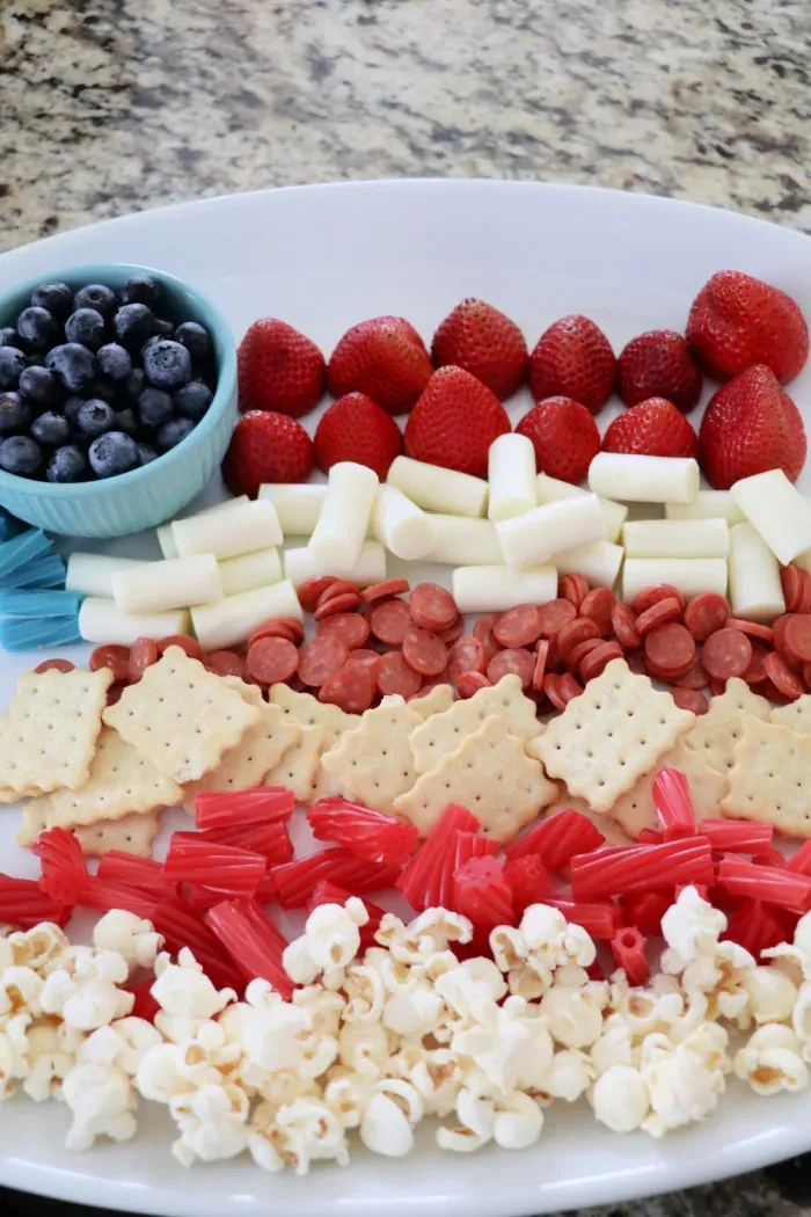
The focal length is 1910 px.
Where along the depth axis is the white cheese stick piece seen at <549, 531>, counting from the camera? Round it.
From where the picture was taken, the white cheese stick piece seen at <549, 531> is about 68 cm away.
The white cheese stick piece seen at <549, 531> is how far from point <616, 108>? Round it.
Taking depth into account, point <616, 108> and the white cheese stick piece seen at <549, 531> are 27 cm apart.
Along the viewing direction, how far away is the strawberry seen at <455, 422>? Round it.
Looking through the camera, the strawberry seen at <455, 422> is about 71 cm away.
How distant is the square cracker seen at <482, 784> from point <206, 233>? Round it.
In the real scene, point <206, 233> and the square cracker seen at <482, 784> are separated by 27 cm, point to point.
Answer this for the image: the cracker with holes seen at <611, 735> closer to the camera than point <652, 41>?
yes
